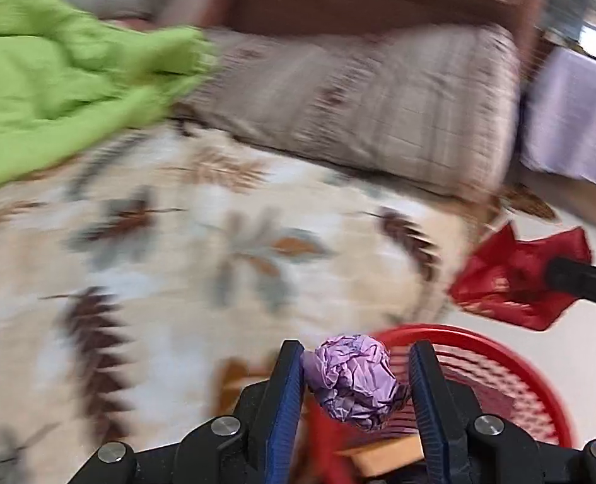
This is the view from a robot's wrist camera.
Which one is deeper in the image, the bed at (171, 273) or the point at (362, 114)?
the point at (362, 114)
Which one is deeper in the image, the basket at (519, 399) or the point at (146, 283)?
the point at (146, 283)
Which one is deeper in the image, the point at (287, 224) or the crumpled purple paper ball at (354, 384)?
the point at (287, 224)
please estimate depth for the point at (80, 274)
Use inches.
roughly 13.5 inches
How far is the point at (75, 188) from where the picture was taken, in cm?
roughly 47.8 centimetres
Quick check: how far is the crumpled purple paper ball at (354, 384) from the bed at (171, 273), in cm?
roughly 29.0 centimetres
